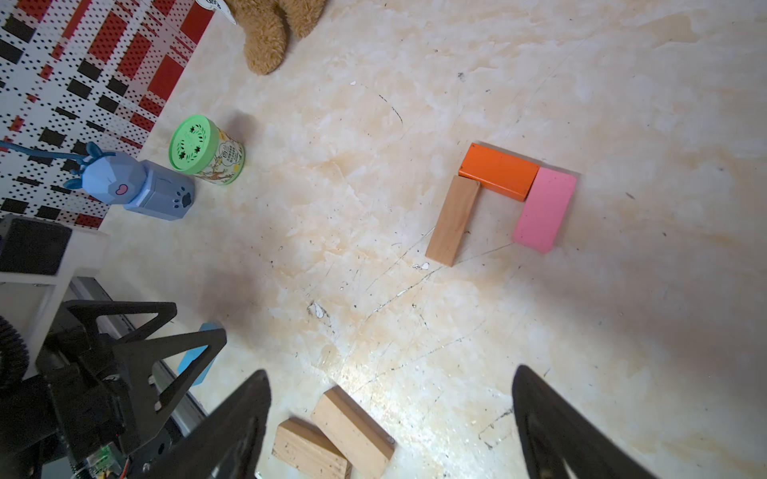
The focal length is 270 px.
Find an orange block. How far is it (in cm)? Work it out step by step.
Pixel: (504, 173)
Edges: (464, 158), (531, 184)
Span in pixels = sqrt((531 - 464)^2 + (184 - 158)^2) = 72 px
Physical span: about 5.9 cm
Distance = focal length * physical span / span in pixels = 270 * 5.9 / 72 = 22.1 cm
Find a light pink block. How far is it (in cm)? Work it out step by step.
Pixel: (552, 188)
Edges: (530, 247), (558, 172)
Span in pixels = sqrt((558 - 530)^2 + (247 - 172)^2) = 80 px
Physical span: about 6.2 cm
Distance = focal length * physical span / span in pixels = 270 * 6.2 / 80 = 20.9 cm
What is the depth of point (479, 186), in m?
0.24
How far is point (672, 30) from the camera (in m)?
0.23
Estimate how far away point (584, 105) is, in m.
0.24
